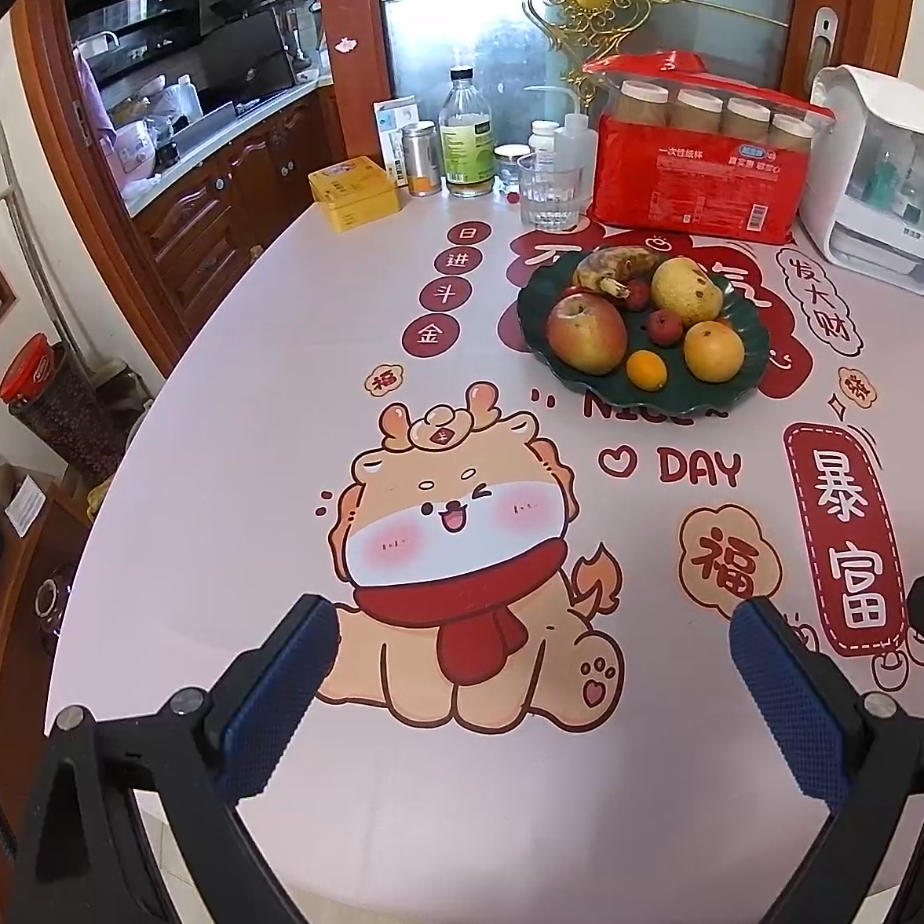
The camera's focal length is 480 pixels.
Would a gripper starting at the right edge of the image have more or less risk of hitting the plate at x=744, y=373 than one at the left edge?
more

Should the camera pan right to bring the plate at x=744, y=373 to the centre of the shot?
yes

